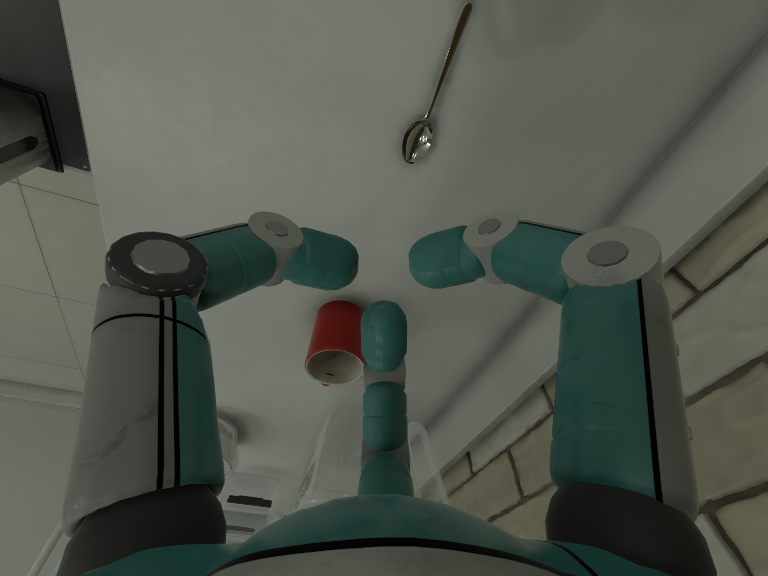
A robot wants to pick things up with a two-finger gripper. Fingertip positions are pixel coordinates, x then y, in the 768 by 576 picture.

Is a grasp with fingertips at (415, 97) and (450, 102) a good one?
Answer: Yes

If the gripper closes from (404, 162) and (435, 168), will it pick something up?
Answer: No

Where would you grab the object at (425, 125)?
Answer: [[418, 99], [442, 108]]

